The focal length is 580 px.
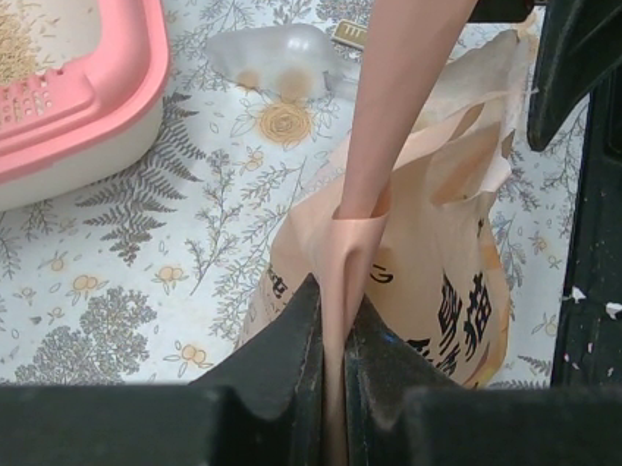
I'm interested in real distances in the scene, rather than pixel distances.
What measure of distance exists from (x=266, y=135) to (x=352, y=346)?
0.381m

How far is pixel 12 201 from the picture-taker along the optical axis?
0.417 metres

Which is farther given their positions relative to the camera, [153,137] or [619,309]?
[153,137]

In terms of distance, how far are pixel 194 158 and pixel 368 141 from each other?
0.379 m

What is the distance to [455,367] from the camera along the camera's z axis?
0.669 feet

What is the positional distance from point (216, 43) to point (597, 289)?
1.198 feet

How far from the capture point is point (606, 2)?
0.722 feet

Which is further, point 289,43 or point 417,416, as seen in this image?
point 289,43

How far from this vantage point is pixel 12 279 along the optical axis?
0.417m

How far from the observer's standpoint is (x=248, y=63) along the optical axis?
49.8 cm

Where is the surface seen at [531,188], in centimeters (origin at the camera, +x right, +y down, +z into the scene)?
(16.8, -3.4, 42.9)

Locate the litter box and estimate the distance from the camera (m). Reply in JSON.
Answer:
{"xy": [104, 85], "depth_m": 0.368}

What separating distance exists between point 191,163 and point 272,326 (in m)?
0.365

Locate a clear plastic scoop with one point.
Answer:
[272,60]

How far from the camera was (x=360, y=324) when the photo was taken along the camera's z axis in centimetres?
10.8

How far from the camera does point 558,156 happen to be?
44.2 centimetres

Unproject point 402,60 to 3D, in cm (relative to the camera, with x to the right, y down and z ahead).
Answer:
(1.4, -2.6, 8.5)

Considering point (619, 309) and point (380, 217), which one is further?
point (619, 309)

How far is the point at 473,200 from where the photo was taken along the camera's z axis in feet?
0.646
